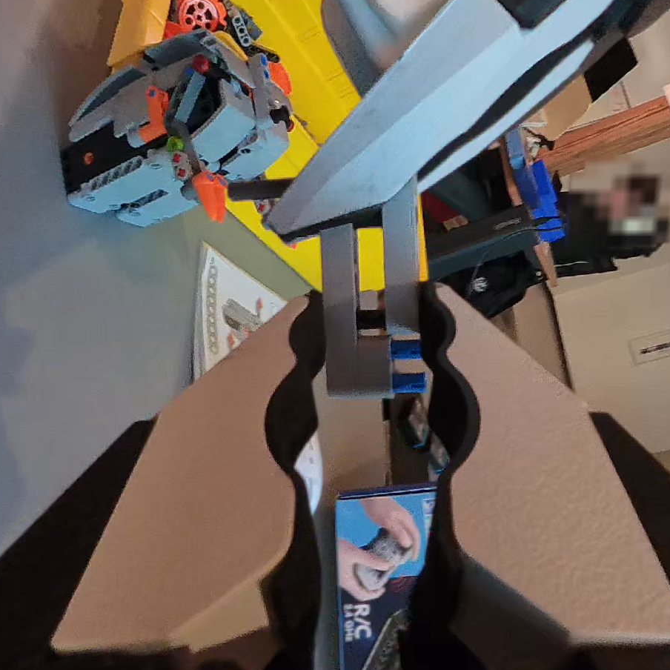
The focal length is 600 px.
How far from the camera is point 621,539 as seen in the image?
7.1 centimetres

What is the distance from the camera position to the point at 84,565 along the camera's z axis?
0.07 m

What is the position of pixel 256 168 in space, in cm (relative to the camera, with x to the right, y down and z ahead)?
(-4.2, -9.4, 34.5)

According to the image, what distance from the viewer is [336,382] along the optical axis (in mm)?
144

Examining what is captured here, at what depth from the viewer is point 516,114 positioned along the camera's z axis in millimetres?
162

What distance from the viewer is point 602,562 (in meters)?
0.07

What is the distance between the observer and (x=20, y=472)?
0.904 feet

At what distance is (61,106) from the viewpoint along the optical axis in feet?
1.18

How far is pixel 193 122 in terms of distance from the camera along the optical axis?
0.31m

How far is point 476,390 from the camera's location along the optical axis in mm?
97
